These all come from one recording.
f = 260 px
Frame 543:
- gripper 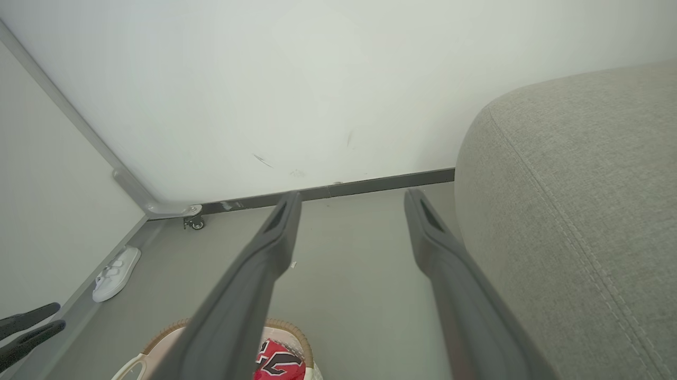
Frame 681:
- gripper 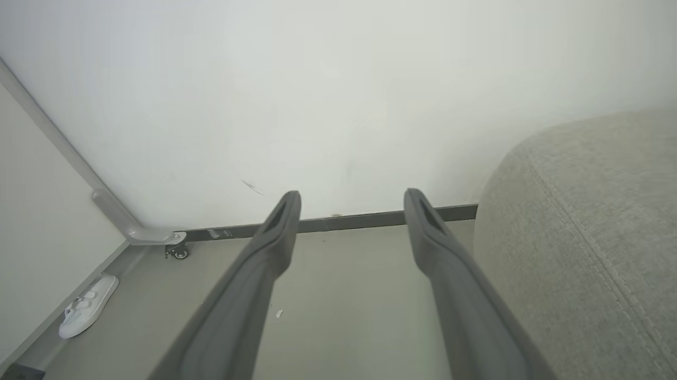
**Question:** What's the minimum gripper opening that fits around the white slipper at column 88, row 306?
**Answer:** In reality, the white slipper at column 88, row 306 is 71 millimetres wide.

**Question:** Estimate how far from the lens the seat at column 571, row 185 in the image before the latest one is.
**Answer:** Along the camera's viewing axis, the seat at column 571, row 185 in the image before the latest one is 209 millimetres out.

